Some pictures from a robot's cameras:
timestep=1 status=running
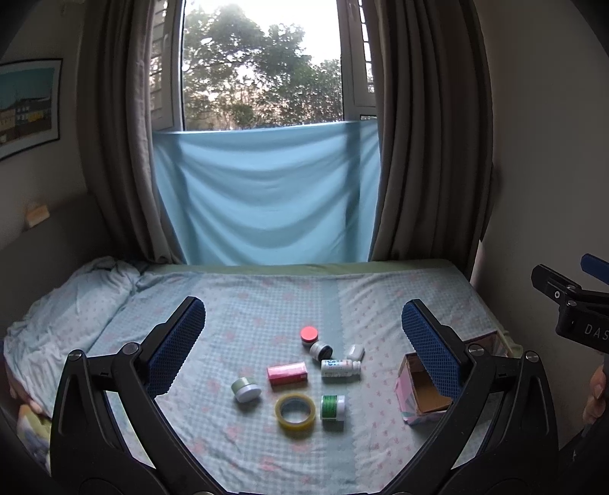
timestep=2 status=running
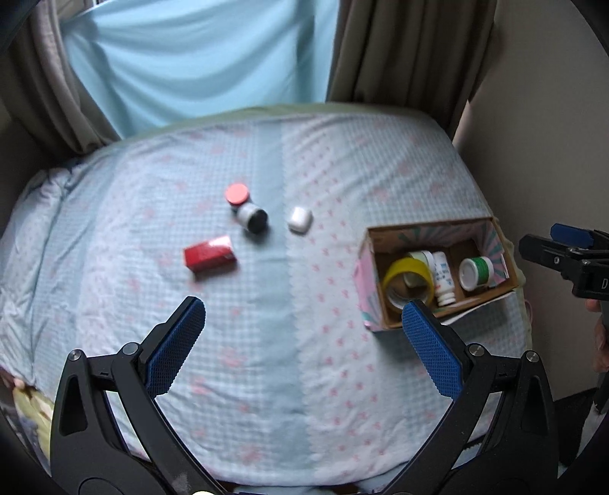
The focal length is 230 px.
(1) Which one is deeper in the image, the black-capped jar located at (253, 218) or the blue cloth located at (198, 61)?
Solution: the blue cloth
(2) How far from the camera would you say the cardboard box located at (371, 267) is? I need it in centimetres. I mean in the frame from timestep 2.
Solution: 36.4 centimetres
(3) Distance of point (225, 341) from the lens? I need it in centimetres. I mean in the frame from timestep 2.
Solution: 38.7 centimetres
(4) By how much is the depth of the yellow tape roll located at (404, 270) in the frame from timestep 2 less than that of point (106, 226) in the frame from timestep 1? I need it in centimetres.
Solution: 65.8 centimetres
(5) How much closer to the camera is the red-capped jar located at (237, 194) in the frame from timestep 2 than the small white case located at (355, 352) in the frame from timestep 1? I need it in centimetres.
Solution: 10.1 centimetres
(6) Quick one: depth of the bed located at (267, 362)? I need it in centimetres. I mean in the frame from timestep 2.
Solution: 37.0 centimetres
